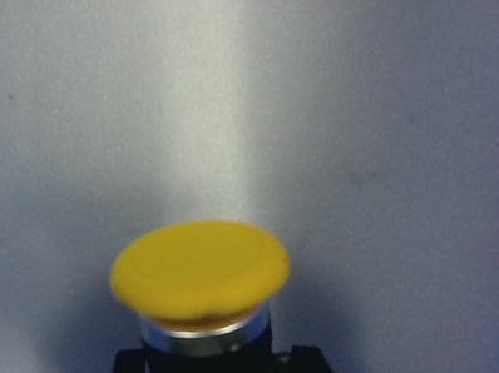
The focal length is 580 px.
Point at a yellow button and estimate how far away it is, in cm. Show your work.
Pixel: (207, 272)
Edges: (112, 272), (287, 272)
Span in the image = 287 - 112 = 175 px
True span ≈ 4.1 cm
Distance from the camera = focal length × true span / span in the image = 580 × 4.1 / 175 = 13.6 cm
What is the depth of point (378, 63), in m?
0.147
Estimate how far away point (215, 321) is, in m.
0.127
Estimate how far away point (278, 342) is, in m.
0.167
